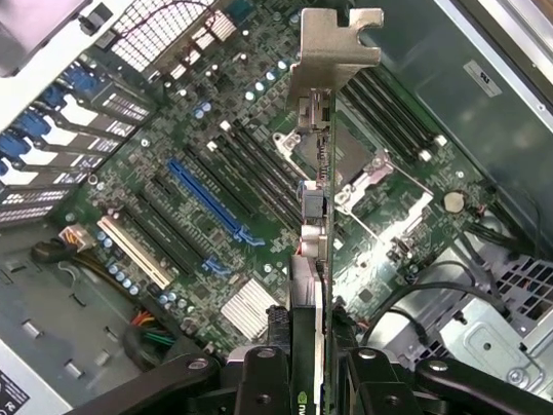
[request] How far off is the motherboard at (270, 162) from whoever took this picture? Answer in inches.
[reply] About 14.9 inches from the camera.
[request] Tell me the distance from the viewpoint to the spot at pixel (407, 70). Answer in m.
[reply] About 0.349 meters from the camera.
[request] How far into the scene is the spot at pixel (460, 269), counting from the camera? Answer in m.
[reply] I'd say 0.393 meters.
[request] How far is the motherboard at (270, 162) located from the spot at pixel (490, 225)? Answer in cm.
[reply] 23.1 centimeters or so.
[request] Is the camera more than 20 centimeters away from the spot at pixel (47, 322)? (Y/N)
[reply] Y
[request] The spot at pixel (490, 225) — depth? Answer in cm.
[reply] Roughly 39.9 centimeters from the viewpoint.
